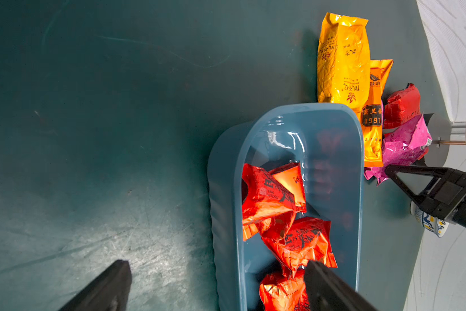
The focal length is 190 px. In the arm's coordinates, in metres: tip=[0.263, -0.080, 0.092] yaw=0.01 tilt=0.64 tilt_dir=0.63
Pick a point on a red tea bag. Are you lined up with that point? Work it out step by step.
Red tea bag: at (282, 292)
Going straight down, the gripper lands at: (170, 218)
Gap right in the picture ~ 0.108 m
Gap up in the picture ~ -0.089 m
Picture right, in the arm's axes = (cos(yaw), sin(yaw)) = (cos(0.01), sin(0.01)) = (1.000, 0.010)
Picture up, in the arm's axes = (-sin(yaw), cos(yaw)) = (-0.010, 1.000)
Move = gap right * picture right + gap up * picture up = 0.108 * (1.000, 0.010) + (-0.089) * (-0.010, 1.000) = (0.109, -0.088) m
New position = tip + move = (0.263, -0.080) + (0.109, -0.088) = (0.372, -0.168) m
Distance to move = sqrt(0.109**2 + (-0.088)**2) = 0.140 m
Lined up (within 0.02 m)? 0.140 >= 0.02, so no
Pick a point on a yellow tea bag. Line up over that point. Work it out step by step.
Yellow tea bag: at (381, 66)
Going straight down, the gripper lands at: (170, 218)
Gap right in the picture ~ 0.267 m
Gap up in the picture ~ 0.150 m
Picture right, in the arm's axes = (cos(yaw), sin(yaw)) = (cos(0.01), sin(0.01)) = (1.000, 0.010)
Picture up, in the arm's axes = (-sin(yaw), cos(yaw)) = (-0.010, 1.000)
Move = gap right * picture right + gap up * picture up = 0.267 * (1.000, 0.010) + 0.150 * (-0.010, 1.000) = (0.266, 0.153) m
New position = tip + move = (0.263, -0.080) + (0.266, 0.153) = (0.529, 0.073) m
Distance to move = sqrt(0.266**2 + 0.153**2) = 0.307 m
Lined up before the move (within 0.02 m)? 0.307 >= 0.02, so no
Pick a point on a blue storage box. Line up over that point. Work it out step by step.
Blue storage box: at (312, 135)
Going straight down, the gripper lands at: (170, 218)
Gap right in the picture ~ 0.162 m
Gap up in the picture ~ 0.067 m
Picture right, in the arm's axes = (cos(yaw), sin(yaw)) = (cos(0.01), sin(0.01)) = (1.000, 0.010)
Picture up, in the arm's axes = (-sin(yaw), cos(yaw)) = (-0.010, 1.000)
Move = gap right * picture right + gap up * picture up = 0.162 * (1.000, 0.010) + 0.067 * (-0.010, 1.000) = (0.161, 0.069) m
New position = tip + move = (0.263, -0.080) + (0.161, 0.069) = (0.424, -0.011) m
Distance to move = sqrt(0.161**2 + 0.069**2) = 0.175 m
Lined up before the move (within 0.02 m)? 0.175 >= 0.02, so no
